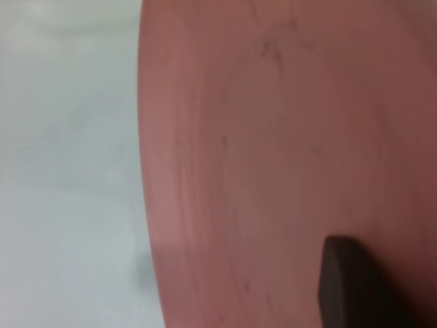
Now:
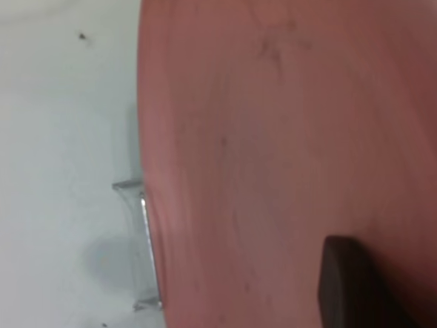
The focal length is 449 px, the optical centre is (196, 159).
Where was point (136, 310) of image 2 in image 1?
hidden
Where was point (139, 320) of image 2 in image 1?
hidden
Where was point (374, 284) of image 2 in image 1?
on the gripper
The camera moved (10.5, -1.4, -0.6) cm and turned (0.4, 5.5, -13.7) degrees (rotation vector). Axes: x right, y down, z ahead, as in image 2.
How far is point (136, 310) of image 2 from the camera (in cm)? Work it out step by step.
Match in image 1: hidden, so can't triangulate
Depth by eye ~ 32.8 cm
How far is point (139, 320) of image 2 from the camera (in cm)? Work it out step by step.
Match in image 1: hidden, so can't triangulate
Depth by eye ~ 32.7 cm
